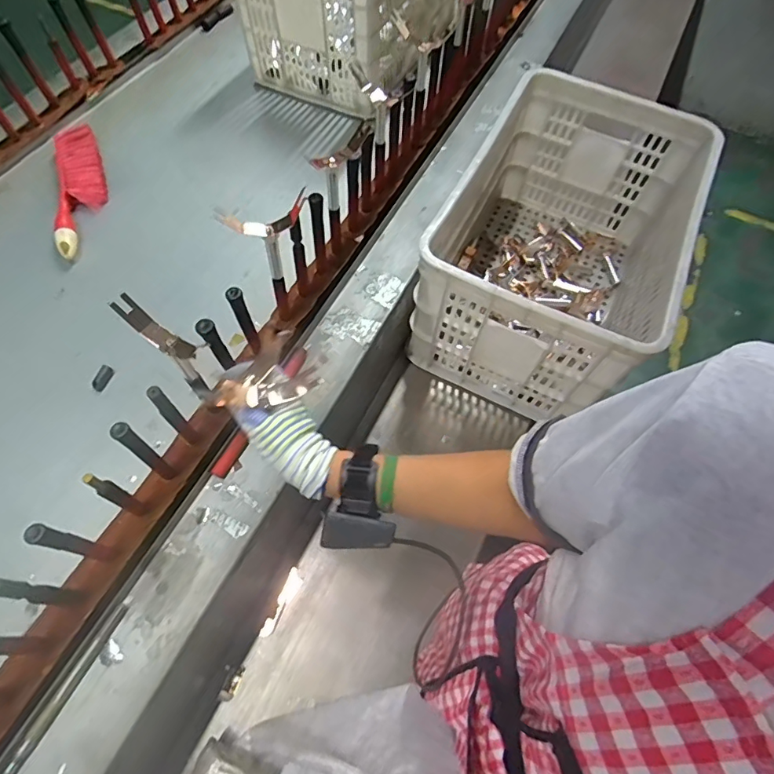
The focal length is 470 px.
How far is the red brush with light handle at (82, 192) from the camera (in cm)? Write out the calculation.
Endpoints: (74, 126), (74, 262)
Real size ≈ 23.4 cm
Size in the image = 262 − 126 = 136 px
Distance from the camera = focal length × real size / size in the image = 470 × 23.4 / 136 = 80.9 cm
